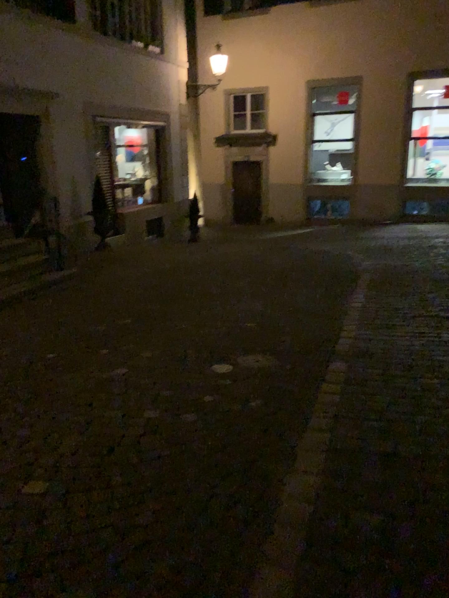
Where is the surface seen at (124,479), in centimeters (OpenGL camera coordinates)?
(-47, -88, -235)

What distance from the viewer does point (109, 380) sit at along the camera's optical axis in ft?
11.5

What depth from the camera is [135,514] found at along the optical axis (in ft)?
6.91

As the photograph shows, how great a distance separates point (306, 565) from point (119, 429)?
4.37 ft

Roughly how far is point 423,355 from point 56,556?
10.1 feet

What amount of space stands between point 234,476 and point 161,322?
261 cm

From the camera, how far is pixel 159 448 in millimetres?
2623

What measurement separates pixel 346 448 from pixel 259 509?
685 millimetres

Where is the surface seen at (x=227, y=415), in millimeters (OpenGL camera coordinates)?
(20, -751, -3020)

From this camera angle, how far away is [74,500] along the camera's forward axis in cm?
219

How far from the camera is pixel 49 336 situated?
444 cm

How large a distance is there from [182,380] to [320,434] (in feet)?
3.75

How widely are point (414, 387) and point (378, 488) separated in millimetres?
1238

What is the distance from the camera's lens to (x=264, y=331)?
4.62 metres

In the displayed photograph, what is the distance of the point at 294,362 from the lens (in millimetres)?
3908

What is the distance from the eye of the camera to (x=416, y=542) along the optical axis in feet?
6.34

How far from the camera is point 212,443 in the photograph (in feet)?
8.81

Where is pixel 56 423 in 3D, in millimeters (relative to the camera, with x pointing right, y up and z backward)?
(-973, -759, -2887)
